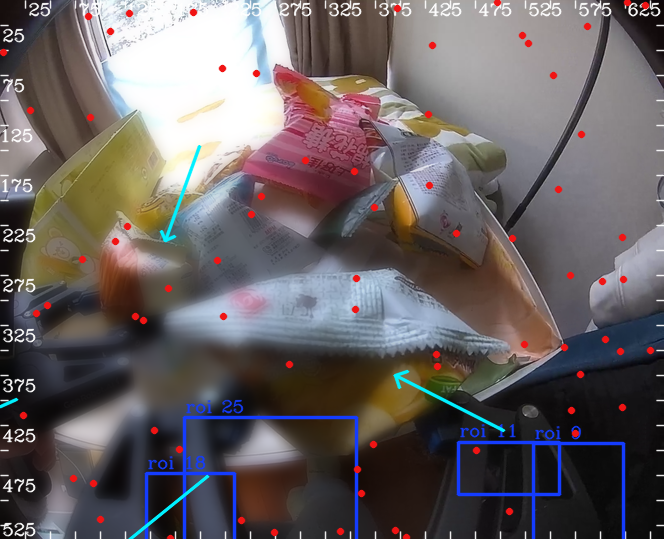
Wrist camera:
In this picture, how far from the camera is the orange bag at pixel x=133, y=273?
111 millimetres

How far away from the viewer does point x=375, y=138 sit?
165 millimetres

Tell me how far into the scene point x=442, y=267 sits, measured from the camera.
197 millimetres

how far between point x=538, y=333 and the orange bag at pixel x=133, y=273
266 millimetres

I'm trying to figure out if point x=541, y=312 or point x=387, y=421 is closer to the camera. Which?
Point x=387, y=421

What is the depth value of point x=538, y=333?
137 millimetres

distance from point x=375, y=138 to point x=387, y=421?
177 millimetres

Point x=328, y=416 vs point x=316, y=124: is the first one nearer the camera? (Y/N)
Y

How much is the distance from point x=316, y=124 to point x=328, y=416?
178 millimetres

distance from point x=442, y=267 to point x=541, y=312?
92 millimetres

